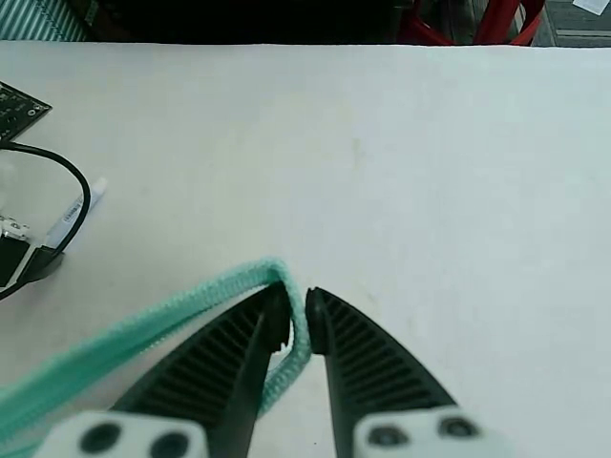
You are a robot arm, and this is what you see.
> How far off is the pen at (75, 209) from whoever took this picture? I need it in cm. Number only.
33.1
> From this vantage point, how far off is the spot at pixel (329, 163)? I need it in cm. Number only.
34.0
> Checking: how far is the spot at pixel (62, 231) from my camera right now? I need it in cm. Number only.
32.4
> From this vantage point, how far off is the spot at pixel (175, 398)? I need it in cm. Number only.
8.8
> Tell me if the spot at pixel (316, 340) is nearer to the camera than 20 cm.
yes
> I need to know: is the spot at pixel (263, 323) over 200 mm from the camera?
no
